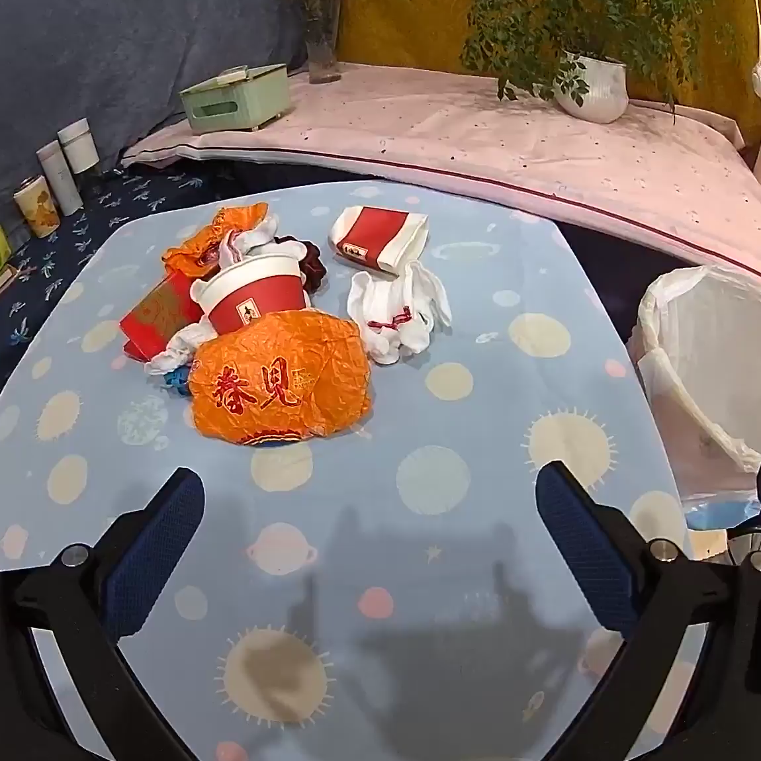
Suppose wrapping paper unrolled sideways across the frame reached the orange wrapper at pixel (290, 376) first and the red packet at pixel (168, 308) second. Which edge, right or left, did it start at? Format: JSON -> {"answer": "right"}
Someone meant to say 'the left one' of the orange wrapper and the red packet at pixel (168, 308), as the camera sees them, but said 'the right one' by mistake. Which did they intend, the red packet at pixel (168, 308) or the orange wrapper? Format: JSON -> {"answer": "the red packet"}
Suppose a camera move to centre the white bag at pixel (701, 322) is too small. Which side of centre will the white bag at pixel (701, 322) still be on, left or right? Format: JSON -> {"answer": "right"}
With only the camera's flash lighting them and equally reflective surfaces, which should I tell someone will look brighter, the red packet at pixel (168, 308) or the potted plant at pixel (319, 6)? Format: JSON -> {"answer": "the red packet"}
Which fits the blank to make this false, closer to or farther from: 'the potted plant is ___ the camera than the red packet at pixel (168, 308)'? Format: JSON -> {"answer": "closer to"}
